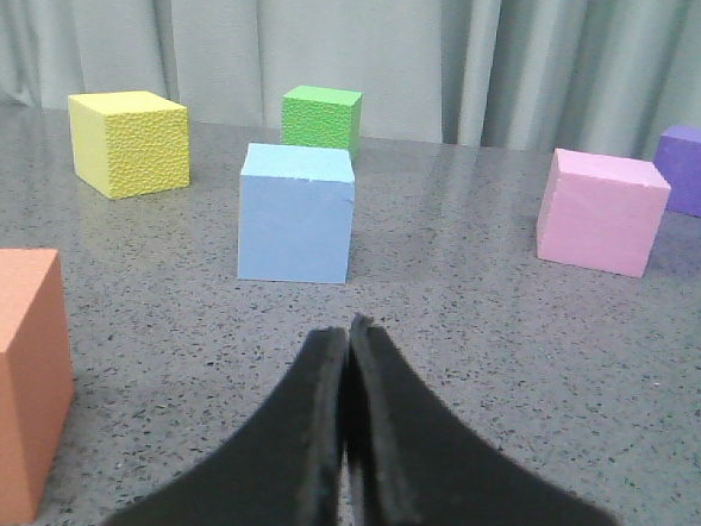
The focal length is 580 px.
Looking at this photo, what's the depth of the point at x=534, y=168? 57.2 cm
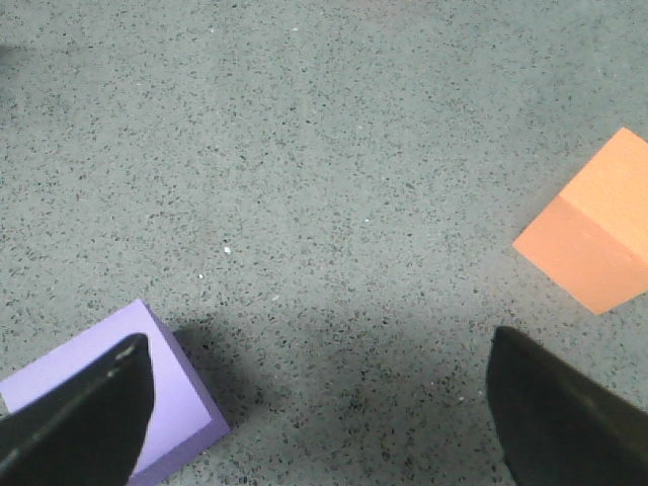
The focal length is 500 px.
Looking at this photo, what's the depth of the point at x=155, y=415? 19.1 cm
